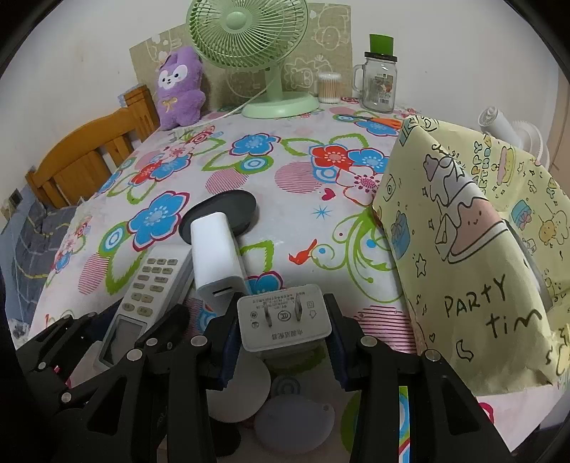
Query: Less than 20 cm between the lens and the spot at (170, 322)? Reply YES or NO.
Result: YES
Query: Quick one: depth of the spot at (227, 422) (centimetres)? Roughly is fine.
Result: About 9 cm
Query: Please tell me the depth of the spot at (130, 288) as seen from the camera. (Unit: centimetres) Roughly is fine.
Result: About 13 cm
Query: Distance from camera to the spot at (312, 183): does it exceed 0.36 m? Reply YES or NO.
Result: NO
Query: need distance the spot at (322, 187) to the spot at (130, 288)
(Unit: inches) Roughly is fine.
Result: About 8 in
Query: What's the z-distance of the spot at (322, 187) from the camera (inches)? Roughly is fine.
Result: About 9 in
